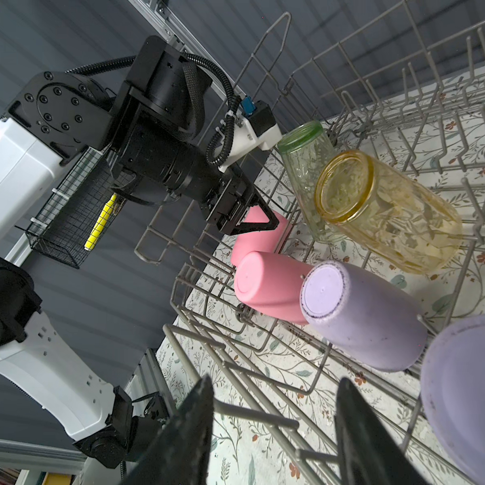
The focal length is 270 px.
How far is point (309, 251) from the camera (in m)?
0.47
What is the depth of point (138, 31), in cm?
70.2
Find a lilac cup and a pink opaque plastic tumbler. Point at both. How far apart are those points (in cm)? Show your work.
Lilac cup: at (357, 308), depth ≈ 20.1 cm
Pink opaque plastic tumbler: at (270, 275), depth ≈ 31.1 cm
Gap in the image plane ≈ 6.6 cm
Depth gap = 31.1 − 20.1 = 11.0 cm
Straight-line distance = √(gap in the image plane² + depth gap²) = √(6.6² + 11.0²) = 12.8 cm
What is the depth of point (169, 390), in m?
0.59
